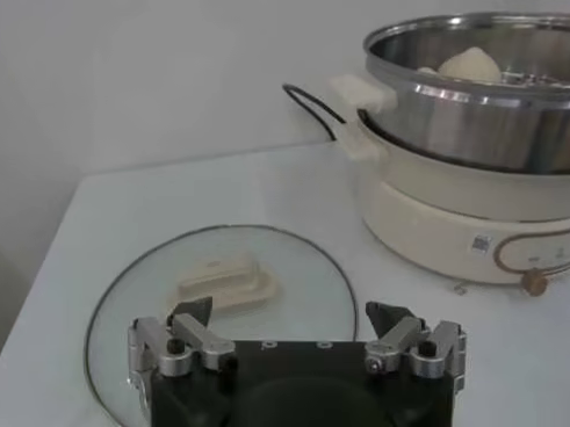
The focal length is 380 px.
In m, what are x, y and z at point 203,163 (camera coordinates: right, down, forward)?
(-0.144, -0.089, 0.669)

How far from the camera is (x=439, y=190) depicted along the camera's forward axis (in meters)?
0.380

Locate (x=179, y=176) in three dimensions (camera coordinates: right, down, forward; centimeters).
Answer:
(-17.8, -6.1, 63.6)

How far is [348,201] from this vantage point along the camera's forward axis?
563mm

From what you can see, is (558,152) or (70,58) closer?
(558,152)

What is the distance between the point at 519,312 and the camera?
0.396 metres

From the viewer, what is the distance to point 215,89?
62.2cm

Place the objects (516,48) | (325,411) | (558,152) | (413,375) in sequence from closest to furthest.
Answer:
(325,411) < (413,375) < (558,152) < (516,48)

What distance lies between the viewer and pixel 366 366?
0.494 feet

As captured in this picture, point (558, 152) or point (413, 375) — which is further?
point (558, 152)

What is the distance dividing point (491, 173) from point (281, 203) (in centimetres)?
29.3

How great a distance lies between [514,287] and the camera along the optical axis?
0.424 metres

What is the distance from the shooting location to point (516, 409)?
32.2 cm

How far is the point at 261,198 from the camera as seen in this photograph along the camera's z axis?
0.577m

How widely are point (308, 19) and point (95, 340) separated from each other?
1.727 ft

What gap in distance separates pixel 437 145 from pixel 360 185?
15.1cm

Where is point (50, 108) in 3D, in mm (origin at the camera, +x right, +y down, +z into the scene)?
(-375, -168, 592)

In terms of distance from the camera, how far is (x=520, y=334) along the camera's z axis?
376 mm

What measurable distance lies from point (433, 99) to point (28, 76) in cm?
57.7

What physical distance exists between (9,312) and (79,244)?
46.0cm

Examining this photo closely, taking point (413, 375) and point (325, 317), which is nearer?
point (413, 375)

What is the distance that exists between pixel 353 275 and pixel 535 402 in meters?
0.199

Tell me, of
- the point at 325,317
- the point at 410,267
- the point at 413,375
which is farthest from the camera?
the point at 410,267
